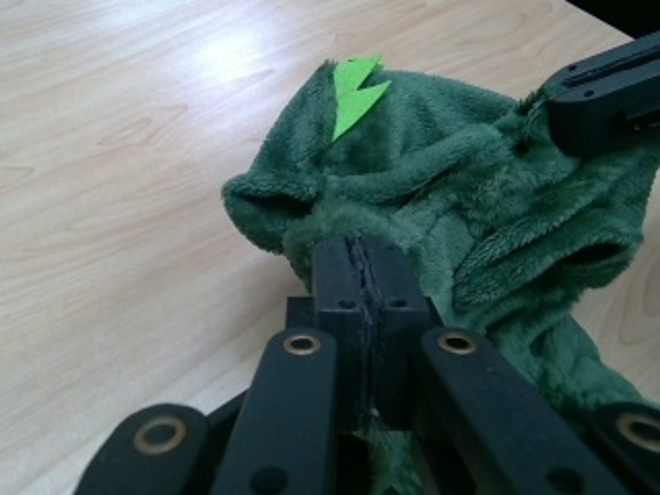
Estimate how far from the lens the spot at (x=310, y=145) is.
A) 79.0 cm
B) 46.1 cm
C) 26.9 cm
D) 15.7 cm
D
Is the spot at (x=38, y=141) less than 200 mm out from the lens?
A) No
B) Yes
A
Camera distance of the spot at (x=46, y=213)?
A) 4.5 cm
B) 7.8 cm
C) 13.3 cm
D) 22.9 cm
D
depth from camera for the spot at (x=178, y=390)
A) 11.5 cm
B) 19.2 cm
B
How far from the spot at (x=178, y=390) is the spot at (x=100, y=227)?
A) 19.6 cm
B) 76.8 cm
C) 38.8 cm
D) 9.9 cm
D
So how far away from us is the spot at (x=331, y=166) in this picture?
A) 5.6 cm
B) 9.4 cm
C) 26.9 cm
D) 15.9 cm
D
